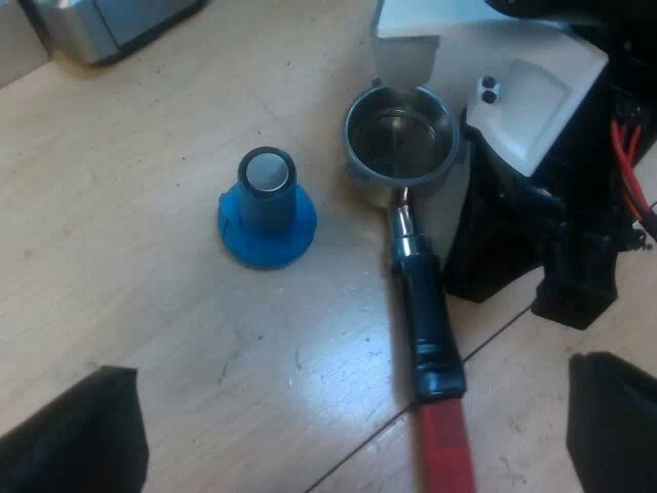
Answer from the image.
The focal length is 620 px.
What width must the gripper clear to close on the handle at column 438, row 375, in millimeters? 20 mm
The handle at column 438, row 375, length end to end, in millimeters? 71 mm
